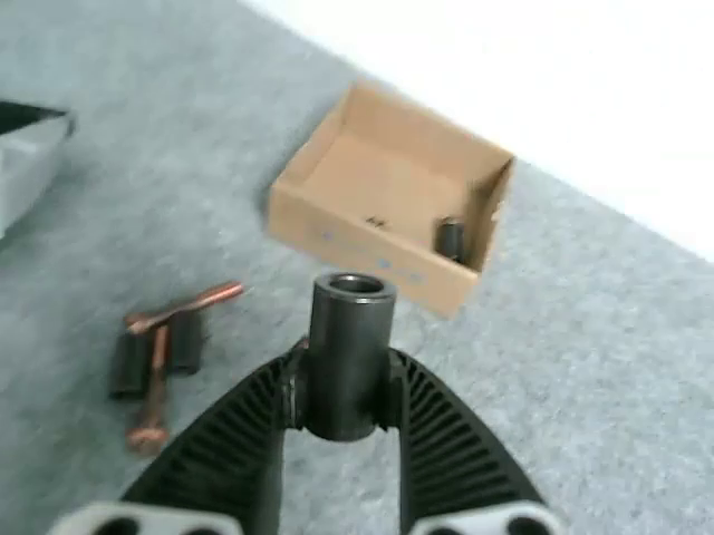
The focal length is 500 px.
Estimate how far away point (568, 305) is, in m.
0.399
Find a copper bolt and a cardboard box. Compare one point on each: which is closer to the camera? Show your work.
Copper bolt: at (140, 322), depth ≈ 29.0 cm
Cardboard box: at (383, 161), depth ≈ 44.5 cm
Comparison: 29.0 < 44.5
Closer to the camera: copper bolt
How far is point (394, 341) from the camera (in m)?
0.339
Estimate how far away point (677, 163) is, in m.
0.446
